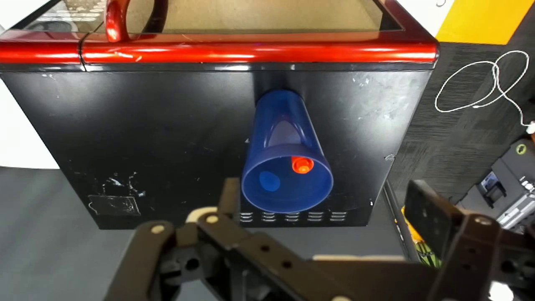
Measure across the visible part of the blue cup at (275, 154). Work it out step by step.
True span ≈ 12.2 cm
Endpoints: (256, 107), (299, 211)
Span in the image = sqrt((299 - 256)^2 + (211 - 107)^2) = 113 px
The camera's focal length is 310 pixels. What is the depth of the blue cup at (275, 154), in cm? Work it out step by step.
Depth = focal length * true span / span in the image = 310 * 12.2 / 113 = 33.5 cm
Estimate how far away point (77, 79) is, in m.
0.339
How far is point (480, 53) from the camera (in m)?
1.441
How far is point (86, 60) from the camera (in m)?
0.326
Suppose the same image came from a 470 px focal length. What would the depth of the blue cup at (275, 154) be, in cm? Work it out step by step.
Depth = focal length * true span / span in the image = 470 * 12.2 / 113 = 50.7 cm
